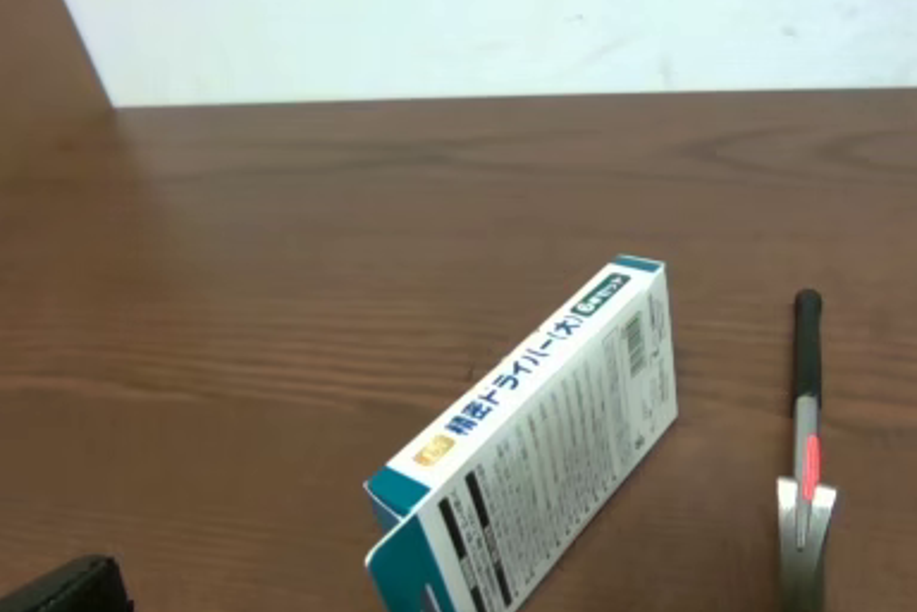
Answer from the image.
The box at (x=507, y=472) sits 14.2 centimetres from the gripper's fingertips.
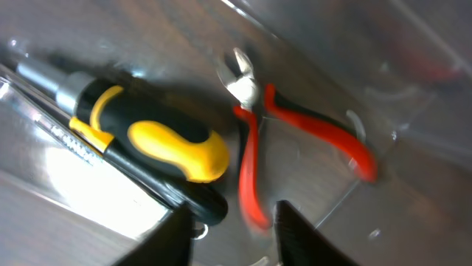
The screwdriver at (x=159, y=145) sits 5.2 centimetres from the gripper's fingertips.
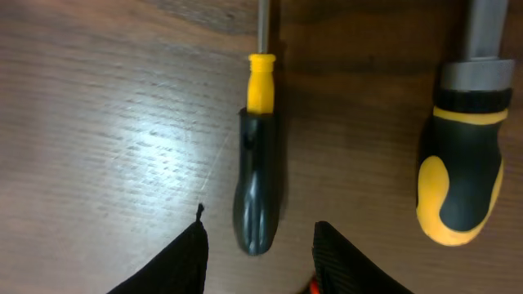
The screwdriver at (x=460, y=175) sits 8.6 centimetres from the gripper's fingertips.
